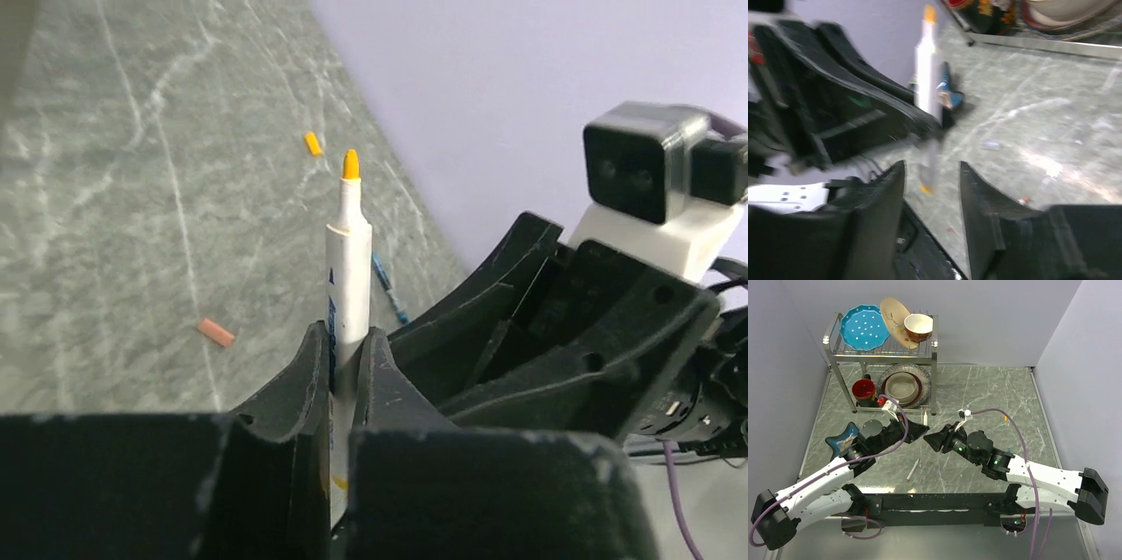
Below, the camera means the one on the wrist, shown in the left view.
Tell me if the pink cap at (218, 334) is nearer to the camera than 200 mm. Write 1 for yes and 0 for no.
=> 0
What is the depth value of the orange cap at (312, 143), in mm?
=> 588
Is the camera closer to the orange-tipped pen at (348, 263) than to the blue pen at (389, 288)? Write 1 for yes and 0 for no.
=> 1
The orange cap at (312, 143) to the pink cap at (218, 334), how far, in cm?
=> 30.3
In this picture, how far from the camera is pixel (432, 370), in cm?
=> 19.3
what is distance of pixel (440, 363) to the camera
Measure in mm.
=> 194
